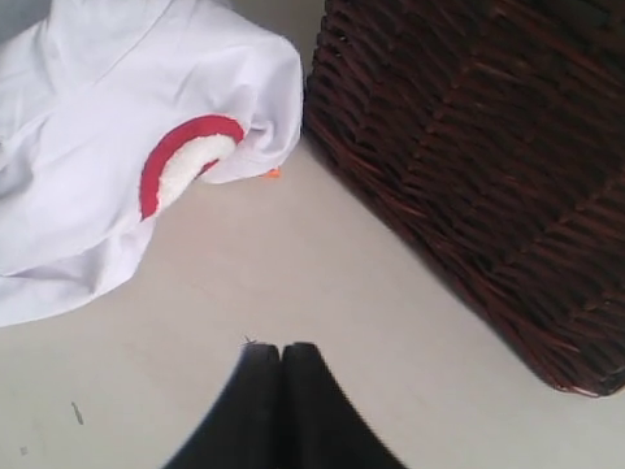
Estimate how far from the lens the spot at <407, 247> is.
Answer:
17 inches
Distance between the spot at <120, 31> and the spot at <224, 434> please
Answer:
10 inches
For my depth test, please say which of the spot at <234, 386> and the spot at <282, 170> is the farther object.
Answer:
the spot at <282, 170>
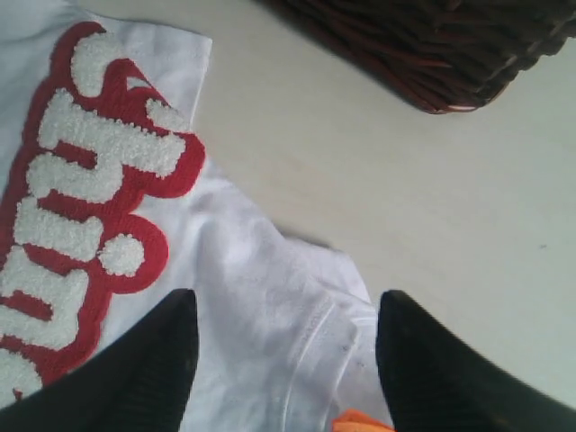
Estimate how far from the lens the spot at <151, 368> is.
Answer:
3 inches
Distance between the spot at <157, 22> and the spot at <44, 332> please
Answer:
7 inches
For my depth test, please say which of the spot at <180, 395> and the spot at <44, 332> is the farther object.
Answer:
the spot at <44, 332>
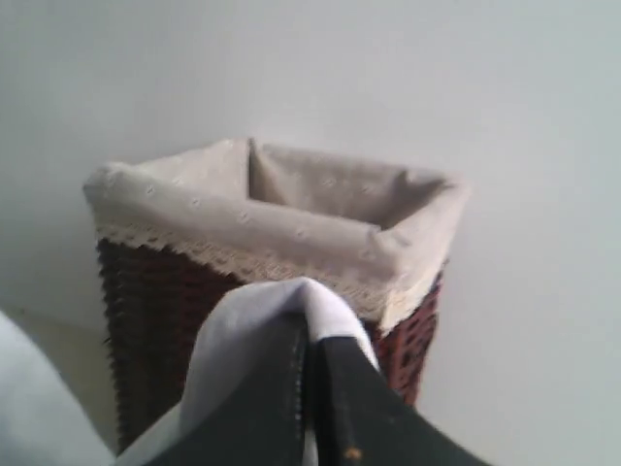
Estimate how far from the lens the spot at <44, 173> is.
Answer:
29 inches
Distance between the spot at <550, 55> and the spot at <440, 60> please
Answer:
4 inches
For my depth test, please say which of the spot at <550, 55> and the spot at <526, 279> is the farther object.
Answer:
the spot at <526, 279>
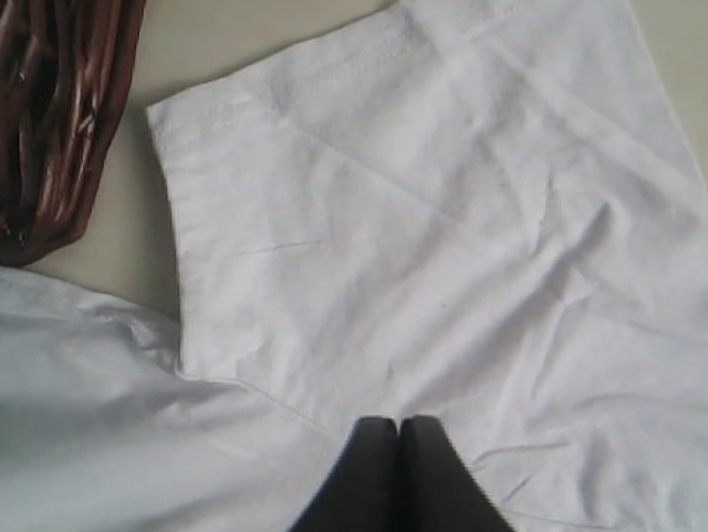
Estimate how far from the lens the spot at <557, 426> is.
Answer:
9 inches
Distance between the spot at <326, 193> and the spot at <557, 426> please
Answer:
5 inches
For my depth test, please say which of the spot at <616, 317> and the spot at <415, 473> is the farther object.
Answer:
the spot at <616, 317>
